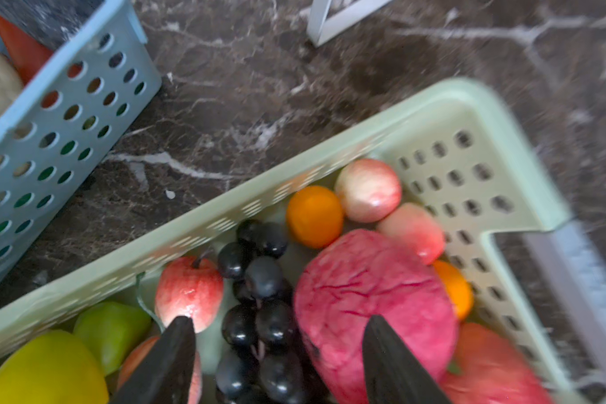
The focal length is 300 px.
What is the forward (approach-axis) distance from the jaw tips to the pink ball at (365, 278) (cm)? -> About 2.8 cm
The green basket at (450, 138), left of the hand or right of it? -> Right
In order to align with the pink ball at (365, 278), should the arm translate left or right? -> Right
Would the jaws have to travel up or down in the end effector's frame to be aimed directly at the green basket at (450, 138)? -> Up
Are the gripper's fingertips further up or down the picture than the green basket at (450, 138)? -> Down
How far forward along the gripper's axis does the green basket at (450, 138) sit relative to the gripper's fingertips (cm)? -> About 6.1 cm
